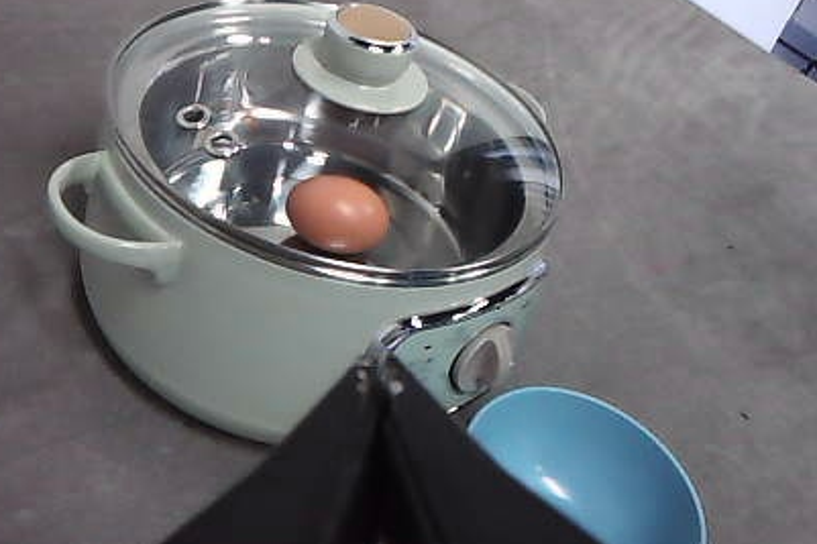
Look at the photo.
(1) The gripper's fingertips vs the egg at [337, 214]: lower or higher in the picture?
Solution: lower
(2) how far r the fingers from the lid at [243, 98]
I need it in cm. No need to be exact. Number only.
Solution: 41
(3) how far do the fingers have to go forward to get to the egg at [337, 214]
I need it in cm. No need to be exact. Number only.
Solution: 38
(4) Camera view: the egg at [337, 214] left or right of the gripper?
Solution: left
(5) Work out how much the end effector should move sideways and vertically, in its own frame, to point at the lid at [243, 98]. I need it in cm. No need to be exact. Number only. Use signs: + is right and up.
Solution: -8, -6
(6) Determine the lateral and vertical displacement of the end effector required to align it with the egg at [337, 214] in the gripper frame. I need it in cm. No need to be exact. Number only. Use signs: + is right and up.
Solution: -2, -12
